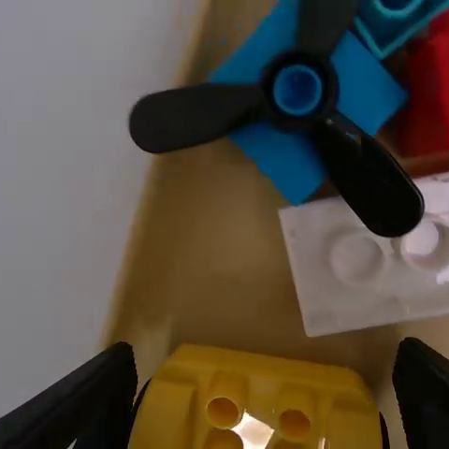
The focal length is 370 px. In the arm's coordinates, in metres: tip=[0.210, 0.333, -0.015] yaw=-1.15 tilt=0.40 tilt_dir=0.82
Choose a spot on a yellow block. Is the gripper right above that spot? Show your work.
Yellow block: pixel (260, 403)
Where the gripper would land: (266, 360)
Offset right in the picture ≈ 0.000 m
Offset up in the picture ≈ -0.004 m
Picture right, in the arm's axes = (cos(yaw), sin(yaw)) = (cos(-1.15), sin(-1.15)) = (0.408, -0.913)
Picture up, in the arm's axes = (-sin(yaw), cos(yaw)) = (0.913, 0.408)
Move = offset right × picture right + offset up × picture up = 0.000 × (0.408, -0.913) + (-0.004) × (0.913, 0.408) = (-0.004, -0.002) m
Target = tip + move = (0.210, 0.333) + (-0.004, -0.002) = (0.206, 0.331) m
Distance to move = √((-0.004)² + (-0.002)²) = 0.004 m
Lined up (within 0.02 m)? 0.004 < 0.02, so yes
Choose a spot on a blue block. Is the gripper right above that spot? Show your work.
Blue block: pixel (275, 159)
Where the gripper would land: (266, 360)
Offset right in the picture ≈ 0.004 m
Offset up in the picture ≈ 0.051 m
Picture right, in the arm's axes = (cos(yaw), sin(yaw)) = (cos(-1.15), sin(-1.15)) = (0.408, -0.913)
Picture up, in the arm's axes = (-sin(yaw), cos(yaw)) = (0.913, 0.408)
Move = offset right × picture right + offset up × picture up = 0.004 × (0.408, -0.913) + 0.051 × (0.913, 0.408) = (0.048, 0.017) m
Target = tip + move = (0.210, 0.333) + (0.048, 0.017) = (0.258, 0.350) m
Distance to move = √(0.048² + 0.017²) = 0.051 m
Lined up (within 0.02 m)? 0.051 ≥ 0.02, so no
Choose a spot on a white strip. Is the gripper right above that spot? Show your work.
White strip: pixel (425, 248)
Where the gripper would land: (266, 360)
Offset right in the picture ≈ 0.038 m
Offset up in the picture ≈ 0.030 m
Picture right, in the arm's axes = (cos(yaw), sin(yaw)) = (cos(-1.15), sin(-1.15)) = (0.408, -0.913)
Picture up, in the arm's axes = (-sin(yaw), cos(yaw)) = (0.913, 0.408)
Move = offset right × picture right + offset up × picture up = 0.038 × (0.408, -0.913) + 0.030 × (0.913, 0.408) = (0.043, -0.022) m
Target = tip + move = (0.210, 0.333) + (0.043, -0.022) = (0.253, 0.311) m
Distance to move = √(0.043² + (-0.022)²) = 0.048 m
Lined up (within 0.02 m)? 0.048 ≥ 0.02, so no
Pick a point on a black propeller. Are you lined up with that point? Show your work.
Black propeller: pixel (297, 89)
Where the gripper would land: (266, 360)
Offset right in the picture ≈ 0.009 m
Offset up in the picture ≈ 0.063 m
Picture right, in the arm's axes = (cos(yaw), sin(yaw)) = (cos(-1.15), sin(-1.15)) = (0.408, -0.913)
Picture up, in the arm's axes = (-sin(yaw), cos(yaw)) = (0.913, 0.408)
Move = offset right × picture right + offset up × picture up = 0.009 × (0.408, -0.913) + 0.063 × (0.913, 0.408) = (0.061, 0.017) m
Target = tip + move = (0.210, 0.333) + (0.061, 0.017) = (0.271, 0.350) m
Distance to move = √(0.061² + 0.017²) = 0.063 m
Lined up (within 0.02 m)? 0.063 ≥ 0.02, so no
